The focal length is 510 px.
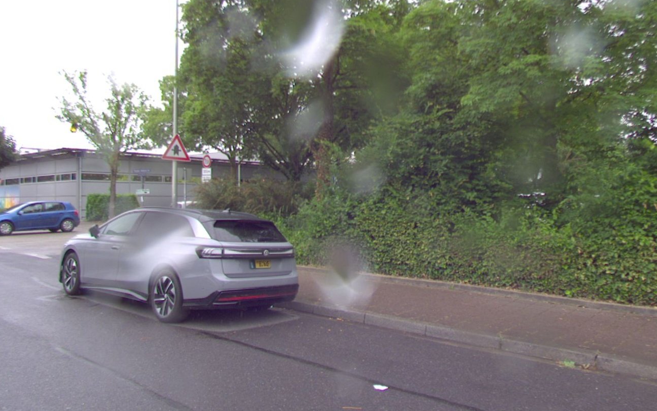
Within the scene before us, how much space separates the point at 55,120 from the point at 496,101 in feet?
91.6

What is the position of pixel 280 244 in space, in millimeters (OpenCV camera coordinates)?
(-666, 528, 7134)

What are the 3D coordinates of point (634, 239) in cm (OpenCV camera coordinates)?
(422, 46, 691)

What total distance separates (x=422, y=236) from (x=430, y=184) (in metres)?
0.97

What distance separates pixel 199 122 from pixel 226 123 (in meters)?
1.14

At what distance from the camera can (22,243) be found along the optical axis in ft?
65.5

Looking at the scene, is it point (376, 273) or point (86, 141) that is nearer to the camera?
point (376, 273)

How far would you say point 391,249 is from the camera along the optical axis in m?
9.69

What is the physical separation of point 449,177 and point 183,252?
5031mm

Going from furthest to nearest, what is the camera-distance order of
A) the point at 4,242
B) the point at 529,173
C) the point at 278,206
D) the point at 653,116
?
1. the point at 4,242
2. the point at 278,206
3. the point at 529,173
4. the point at 653,116

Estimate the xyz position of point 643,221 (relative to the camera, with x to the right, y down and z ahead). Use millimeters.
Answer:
(4388, 219, 6964)

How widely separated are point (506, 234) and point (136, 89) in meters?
26.0

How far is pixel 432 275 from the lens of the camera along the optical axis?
360 inches

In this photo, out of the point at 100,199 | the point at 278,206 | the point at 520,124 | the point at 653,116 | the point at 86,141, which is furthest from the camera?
the point at 100,199

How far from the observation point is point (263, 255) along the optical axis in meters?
6.92

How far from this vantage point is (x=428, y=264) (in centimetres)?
910

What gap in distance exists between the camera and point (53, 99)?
30028 mm

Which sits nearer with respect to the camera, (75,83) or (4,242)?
(4,242)

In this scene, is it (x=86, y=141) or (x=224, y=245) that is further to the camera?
(x=86, y=141)

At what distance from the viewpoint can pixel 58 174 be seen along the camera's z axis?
127 ft

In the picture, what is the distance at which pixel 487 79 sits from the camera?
335 inches

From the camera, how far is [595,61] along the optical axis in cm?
716

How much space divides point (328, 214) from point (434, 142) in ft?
14.1
